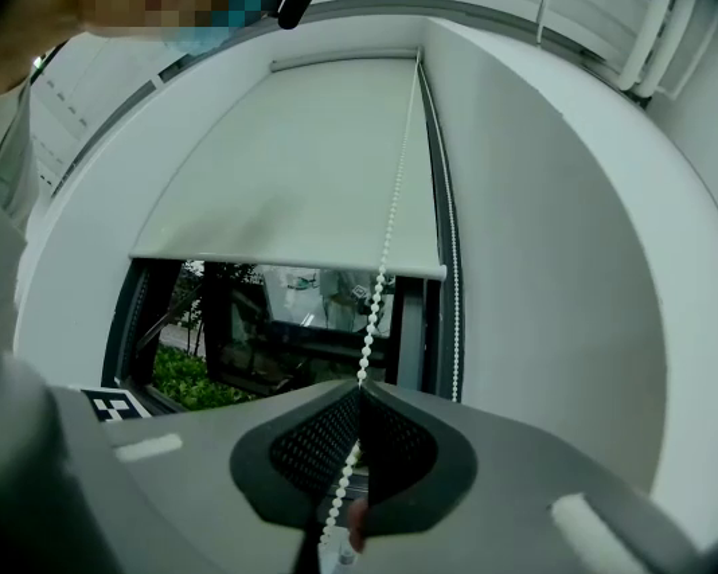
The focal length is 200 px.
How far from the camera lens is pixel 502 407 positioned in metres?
0.136

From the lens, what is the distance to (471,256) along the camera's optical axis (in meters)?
0.250

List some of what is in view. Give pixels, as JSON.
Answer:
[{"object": "roller blind", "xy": [297, 174]}, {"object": "bead chain", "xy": [387, 237]}]

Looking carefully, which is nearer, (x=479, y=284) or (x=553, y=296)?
(x=553, y=296)

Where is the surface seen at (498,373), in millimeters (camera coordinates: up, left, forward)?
(-79, -126, 155)

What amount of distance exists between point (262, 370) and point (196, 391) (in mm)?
408

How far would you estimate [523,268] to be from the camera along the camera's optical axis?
0.134 metres

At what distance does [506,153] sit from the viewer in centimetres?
14.9

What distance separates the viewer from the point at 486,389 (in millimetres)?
171

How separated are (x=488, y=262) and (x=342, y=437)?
21.3 centimetres

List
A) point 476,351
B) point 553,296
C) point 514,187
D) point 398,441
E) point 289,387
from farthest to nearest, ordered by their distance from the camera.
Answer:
1. point 289,387
2. point 476,351
3. point 514,187
4. point 553,296
5. point 398,441

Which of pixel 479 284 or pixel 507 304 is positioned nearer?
pixel 507 304

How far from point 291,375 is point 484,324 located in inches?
23.50

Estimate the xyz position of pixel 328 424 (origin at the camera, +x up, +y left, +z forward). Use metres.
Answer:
(-0.059, 0.013, 0.077)

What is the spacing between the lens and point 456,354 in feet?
0.802

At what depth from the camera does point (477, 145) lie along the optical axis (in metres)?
0.213

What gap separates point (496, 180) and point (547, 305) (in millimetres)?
146

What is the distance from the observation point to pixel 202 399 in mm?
648
